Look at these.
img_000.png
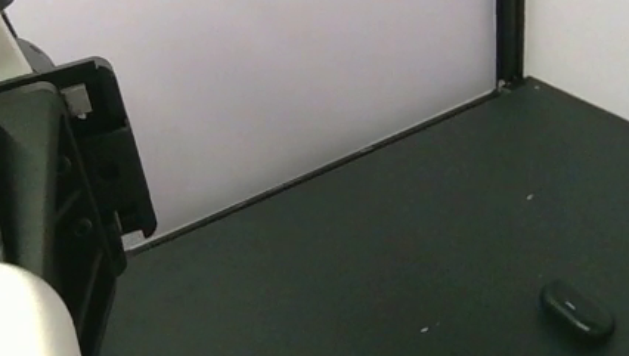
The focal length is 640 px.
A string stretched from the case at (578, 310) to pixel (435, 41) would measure 46 centimetres.
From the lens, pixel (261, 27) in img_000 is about 79 centimetres away.
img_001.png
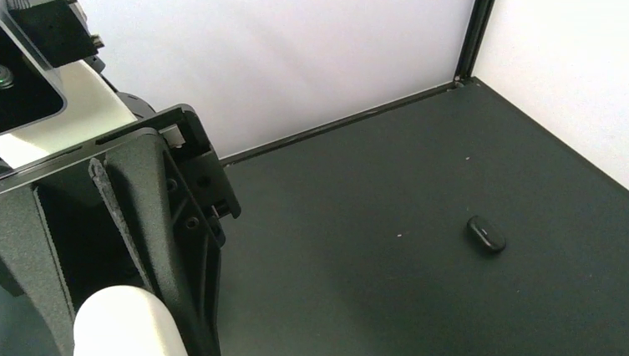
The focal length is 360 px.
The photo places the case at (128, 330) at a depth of 9 centimetres.
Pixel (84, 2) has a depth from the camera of 49 centimetres.
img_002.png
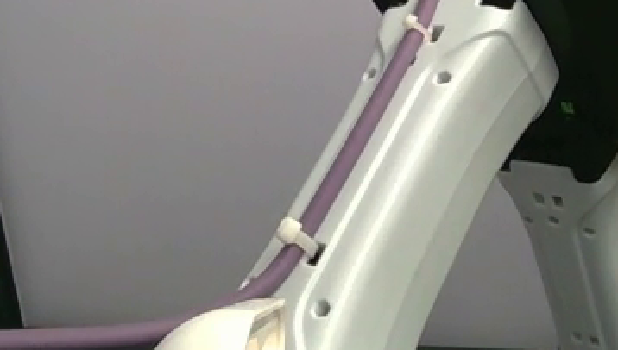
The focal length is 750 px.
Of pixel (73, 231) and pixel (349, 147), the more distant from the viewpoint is pixel (73, 231).
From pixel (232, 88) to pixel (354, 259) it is 64 centimetres.
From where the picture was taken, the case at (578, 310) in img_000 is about 61 centimetres away.
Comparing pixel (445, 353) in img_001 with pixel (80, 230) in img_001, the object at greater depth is pixel (445, 353) in img_001.
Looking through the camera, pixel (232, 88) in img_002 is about 86 centimetres away.
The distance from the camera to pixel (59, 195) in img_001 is 12 centimetres.
